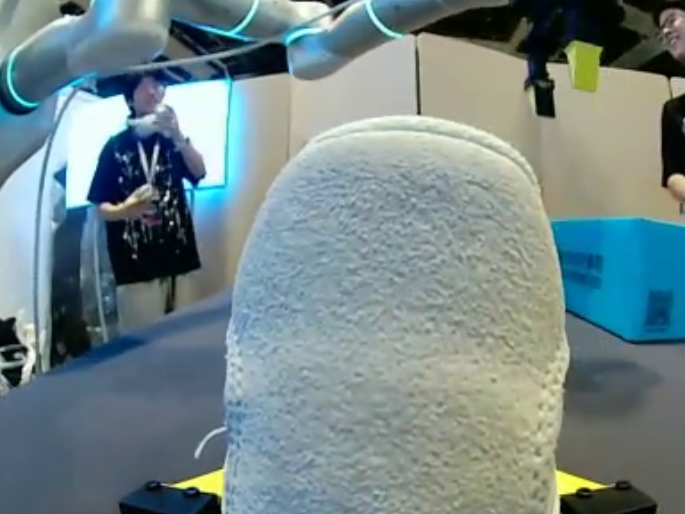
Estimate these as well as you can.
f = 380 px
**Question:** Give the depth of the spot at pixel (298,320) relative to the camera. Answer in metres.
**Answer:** 0.065

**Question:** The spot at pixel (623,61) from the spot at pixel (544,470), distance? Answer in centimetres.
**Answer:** 619.7

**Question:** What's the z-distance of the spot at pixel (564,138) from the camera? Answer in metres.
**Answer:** 1.642

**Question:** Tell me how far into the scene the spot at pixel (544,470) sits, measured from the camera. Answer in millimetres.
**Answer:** 50

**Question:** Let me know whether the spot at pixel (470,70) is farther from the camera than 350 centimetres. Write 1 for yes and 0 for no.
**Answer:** 0

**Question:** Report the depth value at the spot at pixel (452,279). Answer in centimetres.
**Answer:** 6.1

